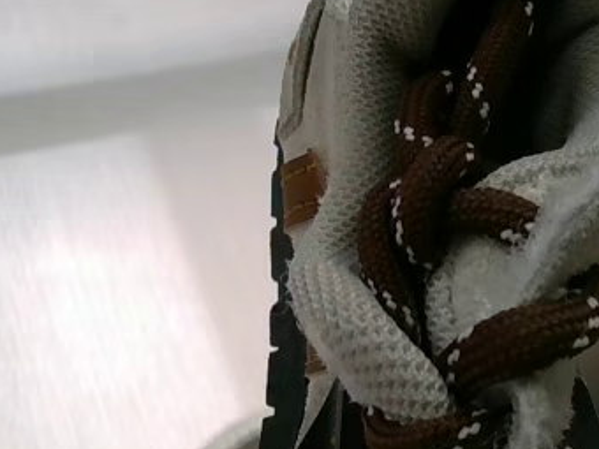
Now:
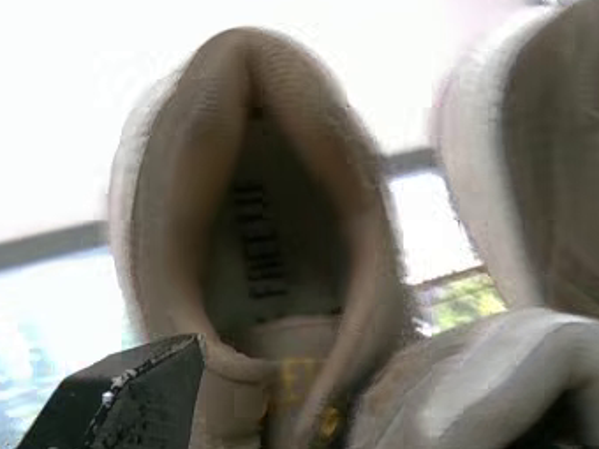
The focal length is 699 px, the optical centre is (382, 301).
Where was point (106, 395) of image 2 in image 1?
on the gripper
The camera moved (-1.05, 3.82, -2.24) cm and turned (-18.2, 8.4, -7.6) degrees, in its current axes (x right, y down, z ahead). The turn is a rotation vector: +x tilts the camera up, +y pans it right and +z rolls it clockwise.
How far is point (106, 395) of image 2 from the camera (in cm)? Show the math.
In image 1: it moves with the camera, so can't triangulate
Depth ≈ 7.4 cm
